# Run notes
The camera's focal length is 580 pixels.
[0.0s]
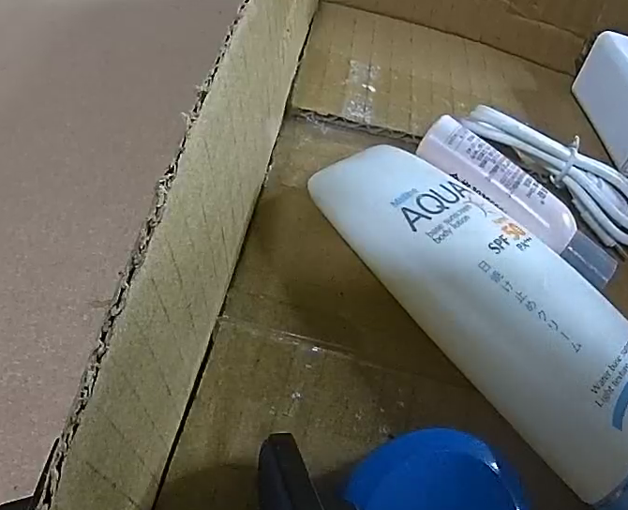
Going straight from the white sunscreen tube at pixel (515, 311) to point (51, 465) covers 10.7 centimetres.
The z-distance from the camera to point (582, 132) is 21.5 centimetres.
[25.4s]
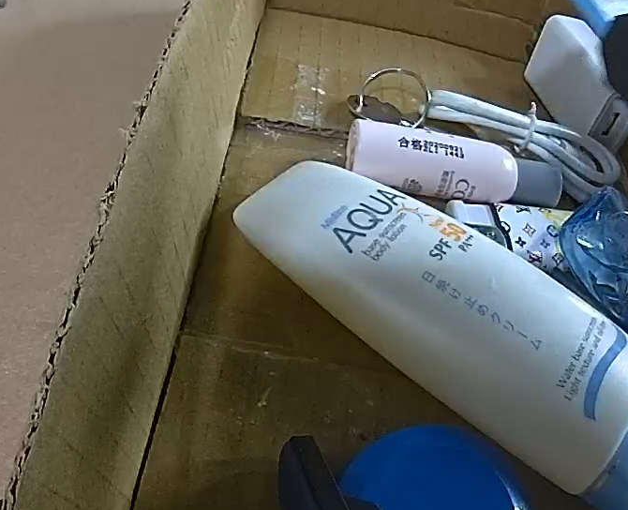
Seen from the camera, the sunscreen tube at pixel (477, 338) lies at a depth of 12.7 centimetres.
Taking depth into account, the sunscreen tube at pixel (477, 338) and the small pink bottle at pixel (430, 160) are 6.2 centimetres apart.
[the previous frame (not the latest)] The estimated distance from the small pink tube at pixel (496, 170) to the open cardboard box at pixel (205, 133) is 9.9 centimetres.
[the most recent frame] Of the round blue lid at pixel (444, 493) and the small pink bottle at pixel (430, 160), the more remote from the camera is the small pink bottle.
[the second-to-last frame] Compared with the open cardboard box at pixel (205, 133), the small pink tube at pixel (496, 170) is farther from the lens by 6.3 centimetres.
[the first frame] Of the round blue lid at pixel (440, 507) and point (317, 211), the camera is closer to the round blue lid at pixel (440, 507).
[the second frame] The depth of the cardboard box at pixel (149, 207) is 10.7 centimetres.
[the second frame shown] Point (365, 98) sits 20.3 centimetres from the camera.
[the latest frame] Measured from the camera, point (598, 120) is 19.2 centimetres away.
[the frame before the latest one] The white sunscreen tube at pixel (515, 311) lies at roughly 13.1 centimetres from the camera.
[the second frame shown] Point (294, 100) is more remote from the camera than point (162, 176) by 8.5 centimetres.
